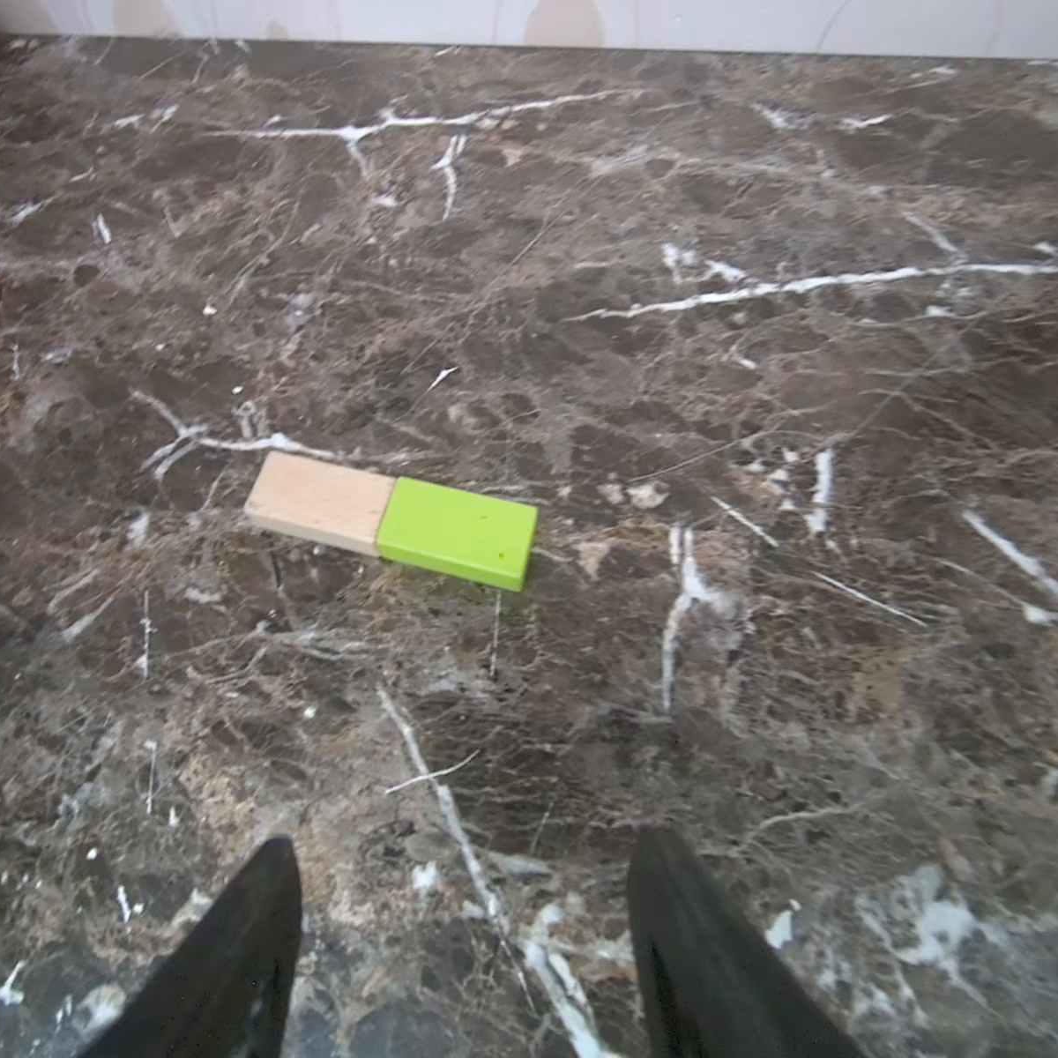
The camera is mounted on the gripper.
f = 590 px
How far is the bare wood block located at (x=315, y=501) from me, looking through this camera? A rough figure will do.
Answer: Estimated at 10 inches.
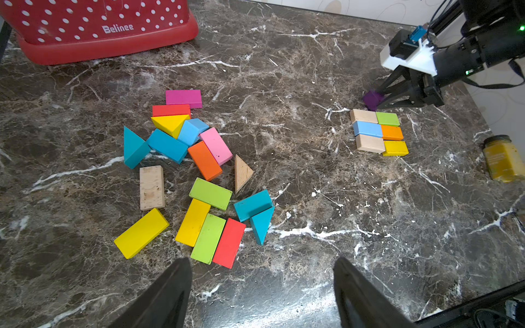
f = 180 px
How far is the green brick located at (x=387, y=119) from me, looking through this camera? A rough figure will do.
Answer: Estimated at 17 inches.
